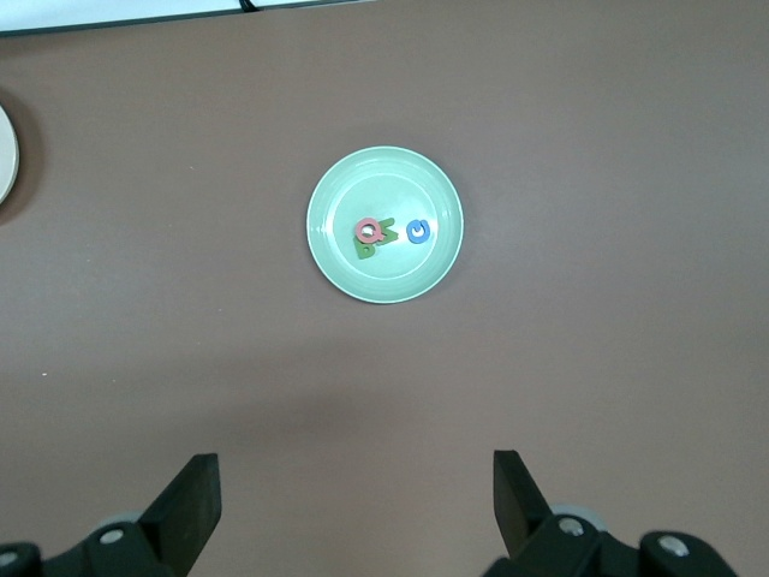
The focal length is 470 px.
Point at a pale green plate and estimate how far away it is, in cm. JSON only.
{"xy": [380, 183], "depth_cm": 60.3}
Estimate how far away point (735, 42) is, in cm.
60.1
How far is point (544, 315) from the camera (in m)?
0.61
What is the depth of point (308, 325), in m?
0.61
